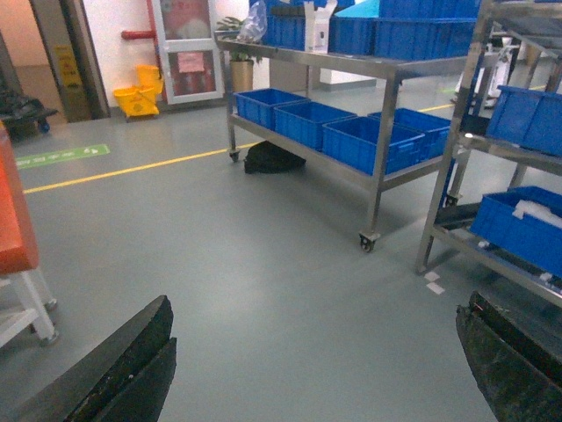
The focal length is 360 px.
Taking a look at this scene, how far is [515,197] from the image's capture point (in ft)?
5.122

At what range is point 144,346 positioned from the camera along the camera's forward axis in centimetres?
8.4

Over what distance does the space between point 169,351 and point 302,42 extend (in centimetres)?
207.3

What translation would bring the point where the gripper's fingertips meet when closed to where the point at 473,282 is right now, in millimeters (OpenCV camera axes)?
(828, 262, 1505)

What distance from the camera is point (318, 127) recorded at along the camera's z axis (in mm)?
1887

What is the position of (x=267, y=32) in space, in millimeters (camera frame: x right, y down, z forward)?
(-132, -1147, 2170)

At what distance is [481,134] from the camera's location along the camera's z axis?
4.287 feet

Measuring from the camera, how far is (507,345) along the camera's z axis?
0.270 feet

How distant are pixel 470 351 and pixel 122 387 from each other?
0.091 m

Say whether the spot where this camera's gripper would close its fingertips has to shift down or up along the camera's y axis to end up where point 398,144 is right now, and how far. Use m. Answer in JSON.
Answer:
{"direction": "up", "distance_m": 0.365}

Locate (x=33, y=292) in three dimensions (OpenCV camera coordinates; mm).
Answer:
(-882, 251, 1224)

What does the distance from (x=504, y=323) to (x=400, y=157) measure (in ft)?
5.553

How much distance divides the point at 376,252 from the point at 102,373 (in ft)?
5.863

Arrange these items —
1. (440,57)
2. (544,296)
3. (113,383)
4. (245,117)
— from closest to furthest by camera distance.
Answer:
1. (113,383)
2. (544,296)
3. (440,57)
4. (245,117)

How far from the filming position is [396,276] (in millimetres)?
1633

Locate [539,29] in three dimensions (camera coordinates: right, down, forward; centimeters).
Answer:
(81.5, -62.1, 115.4)

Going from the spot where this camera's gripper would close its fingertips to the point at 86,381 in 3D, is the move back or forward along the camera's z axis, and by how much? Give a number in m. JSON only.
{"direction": "back", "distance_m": 0.034}

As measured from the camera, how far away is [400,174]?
1686 mm

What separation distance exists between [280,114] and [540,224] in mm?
1437

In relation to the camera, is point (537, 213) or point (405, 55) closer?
point (537, 213)

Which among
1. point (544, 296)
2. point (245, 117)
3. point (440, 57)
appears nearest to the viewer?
point (544, 296)

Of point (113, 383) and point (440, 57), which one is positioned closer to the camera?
point (113, 383)

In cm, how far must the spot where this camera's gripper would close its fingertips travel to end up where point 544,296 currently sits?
142.0

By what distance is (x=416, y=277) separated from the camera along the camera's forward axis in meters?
1.627

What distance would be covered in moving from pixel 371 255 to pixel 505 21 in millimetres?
1069

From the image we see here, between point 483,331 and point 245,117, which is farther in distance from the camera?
point 245,117

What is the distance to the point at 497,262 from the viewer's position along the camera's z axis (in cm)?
131.1
